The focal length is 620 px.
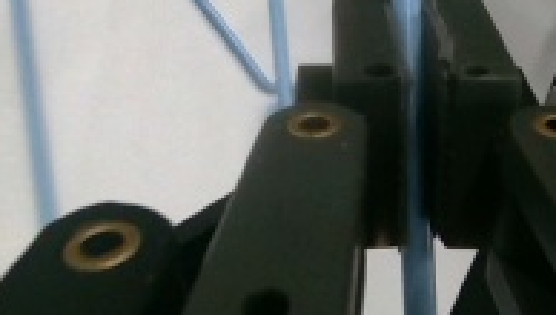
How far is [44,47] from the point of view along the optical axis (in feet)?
0.883

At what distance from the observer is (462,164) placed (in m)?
0.087

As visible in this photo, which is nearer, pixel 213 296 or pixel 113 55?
pixel 213 296

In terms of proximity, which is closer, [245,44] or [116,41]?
[116,41]

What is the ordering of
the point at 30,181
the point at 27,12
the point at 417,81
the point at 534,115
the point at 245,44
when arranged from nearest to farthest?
the point at 534,115
the point at 417,81
the point at 30,181
the point at 27,12
the point at 245,44

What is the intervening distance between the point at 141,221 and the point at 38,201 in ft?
0.624

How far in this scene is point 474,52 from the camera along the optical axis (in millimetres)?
88

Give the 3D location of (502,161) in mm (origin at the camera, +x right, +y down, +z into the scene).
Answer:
(30, 1, 80)

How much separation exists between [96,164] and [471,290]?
0.178 metres

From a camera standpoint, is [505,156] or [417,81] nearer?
[505,156]

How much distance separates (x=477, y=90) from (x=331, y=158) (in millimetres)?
24

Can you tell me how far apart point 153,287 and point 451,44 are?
0.055 meters

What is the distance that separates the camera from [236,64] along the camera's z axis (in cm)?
29.8

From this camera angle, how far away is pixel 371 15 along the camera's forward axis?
0.341 ft

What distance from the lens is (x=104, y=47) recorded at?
279mm

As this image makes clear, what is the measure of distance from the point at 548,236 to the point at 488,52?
3.2 cm

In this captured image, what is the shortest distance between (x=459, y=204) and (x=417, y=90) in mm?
21

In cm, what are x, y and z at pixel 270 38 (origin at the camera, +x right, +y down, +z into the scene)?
(-0.3, -6.0, 31.1)

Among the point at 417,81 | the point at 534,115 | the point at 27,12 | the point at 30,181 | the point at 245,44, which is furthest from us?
the point at 245,44

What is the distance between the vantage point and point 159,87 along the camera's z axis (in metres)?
0.280

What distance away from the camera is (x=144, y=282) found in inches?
2.46

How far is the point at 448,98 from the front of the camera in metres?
0.084

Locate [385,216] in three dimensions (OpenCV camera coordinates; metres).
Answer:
(0.016, 0.009, 0.095)
